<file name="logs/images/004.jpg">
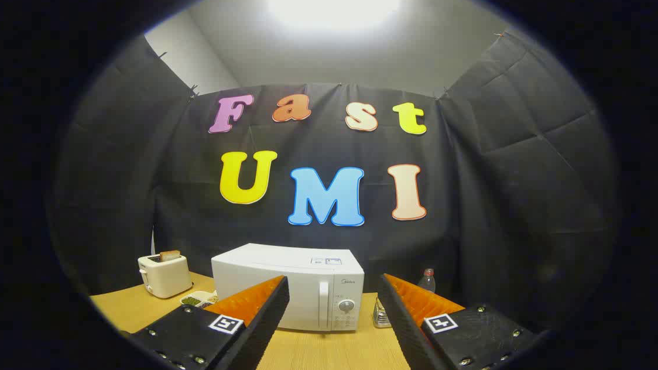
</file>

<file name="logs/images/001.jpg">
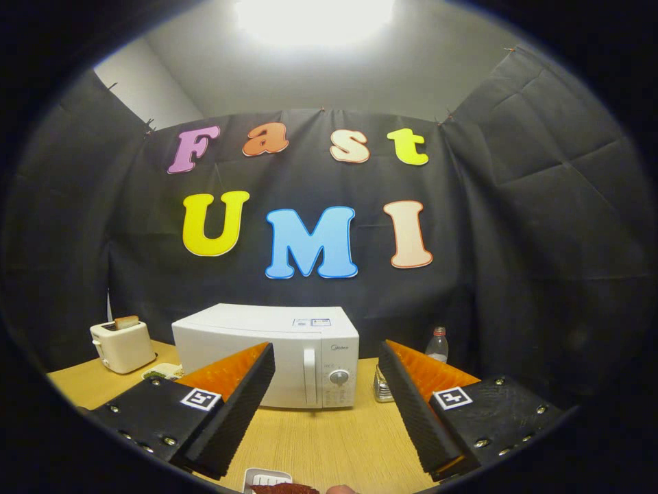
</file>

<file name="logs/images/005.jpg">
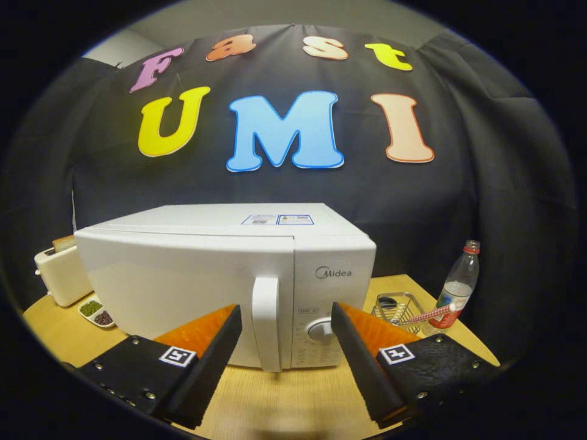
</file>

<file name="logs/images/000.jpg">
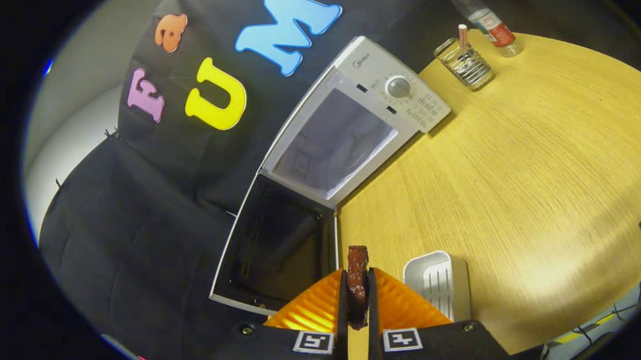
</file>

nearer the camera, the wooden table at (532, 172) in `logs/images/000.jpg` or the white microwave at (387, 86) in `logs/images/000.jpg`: the wooden table
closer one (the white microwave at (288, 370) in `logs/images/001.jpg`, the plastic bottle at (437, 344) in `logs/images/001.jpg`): the white microwave
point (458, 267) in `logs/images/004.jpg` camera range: 65.0 centimetres
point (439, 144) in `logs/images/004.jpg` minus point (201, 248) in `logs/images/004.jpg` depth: 11.8 centimetres
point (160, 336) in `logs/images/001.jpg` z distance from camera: 68.3 centimetres
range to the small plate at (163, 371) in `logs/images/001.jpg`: 43.1 centimetres
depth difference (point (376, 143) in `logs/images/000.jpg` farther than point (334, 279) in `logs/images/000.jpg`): 36.4 centimetres
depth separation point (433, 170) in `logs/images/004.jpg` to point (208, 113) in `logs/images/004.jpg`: 15.0 centimetres
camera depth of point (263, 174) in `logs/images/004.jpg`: 89.6 centimetres
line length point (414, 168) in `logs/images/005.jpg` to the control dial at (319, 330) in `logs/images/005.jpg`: 54.9 centimetres
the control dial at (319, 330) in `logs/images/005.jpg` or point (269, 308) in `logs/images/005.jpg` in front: point (269, 308) in `logs/images/005.jpg`
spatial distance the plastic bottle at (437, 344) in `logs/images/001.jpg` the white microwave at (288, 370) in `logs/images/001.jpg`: 33.3 centimetres
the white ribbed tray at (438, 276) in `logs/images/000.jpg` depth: 22.6 centimetres
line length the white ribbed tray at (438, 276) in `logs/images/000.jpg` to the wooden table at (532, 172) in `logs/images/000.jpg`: 18.7 centimetres
